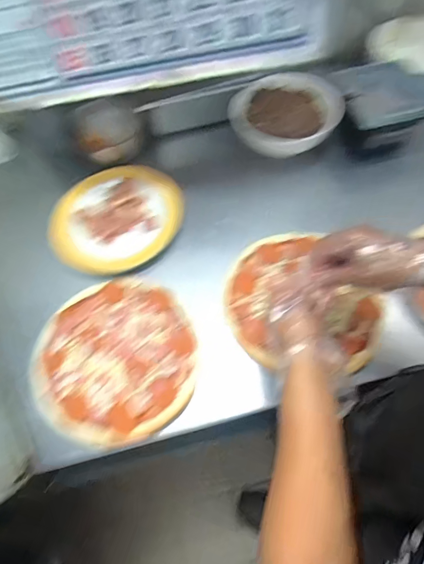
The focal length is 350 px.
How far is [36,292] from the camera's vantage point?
2.170 ft

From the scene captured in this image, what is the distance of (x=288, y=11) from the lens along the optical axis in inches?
18.42

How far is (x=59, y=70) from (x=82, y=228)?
0.265m

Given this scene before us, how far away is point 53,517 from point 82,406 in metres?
0.959

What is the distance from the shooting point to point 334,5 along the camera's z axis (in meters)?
0.888

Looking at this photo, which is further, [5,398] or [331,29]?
[331,29]

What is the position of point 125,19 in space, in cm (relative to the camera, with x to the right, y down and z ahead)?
(-11.8, -35.8, 48.0)

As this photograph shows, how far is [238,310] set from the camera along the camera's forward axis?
1.893 feet

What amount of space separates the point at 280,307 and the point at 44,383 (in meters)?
0.383

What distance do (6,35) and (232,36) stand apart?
31.6 centimetres

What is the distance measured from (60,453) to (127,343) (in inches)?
7.21

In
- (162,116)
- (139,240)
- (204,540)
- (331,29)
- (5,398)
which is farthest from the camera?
(204,540)

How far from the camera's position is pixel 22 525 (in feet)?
3.806

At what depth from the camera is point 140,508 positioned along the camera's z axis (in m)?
1.250

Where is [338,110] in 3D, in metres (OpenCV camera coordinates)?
(0.260, -0.354, 0.727)

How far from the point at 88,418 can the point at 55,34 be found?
553 millimetres

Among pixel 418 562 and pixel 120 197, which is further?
pixel 120 197

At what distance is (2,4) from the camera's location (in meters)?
0.469

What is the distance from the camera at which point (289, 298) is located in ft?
1.439

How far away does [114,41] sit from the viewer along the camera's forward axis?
1.625 ft

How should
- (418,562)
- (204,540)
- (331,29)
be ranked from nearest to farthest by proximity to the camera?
(418,562) → (331,29) → (204,540)

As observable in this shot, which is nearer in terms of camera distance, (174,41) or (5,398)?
(174,41)

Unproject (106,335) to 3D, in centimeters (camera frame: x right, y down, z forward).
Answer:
(-17.2, 8.7, 57.2)
